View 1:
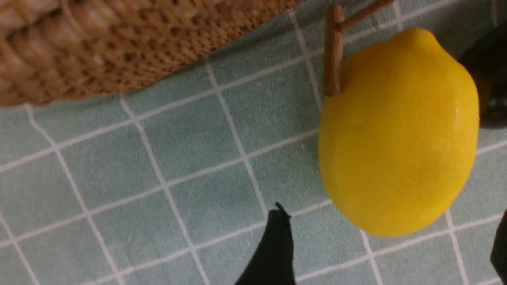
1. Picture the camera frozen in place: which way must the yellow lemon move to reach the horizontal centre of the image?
Left.
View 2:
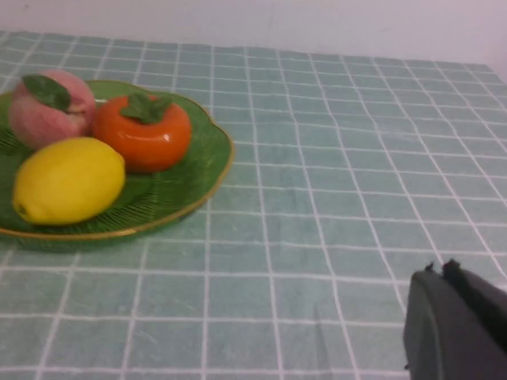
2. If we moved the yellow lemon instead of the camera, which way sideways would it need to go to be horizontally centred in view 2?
Right.
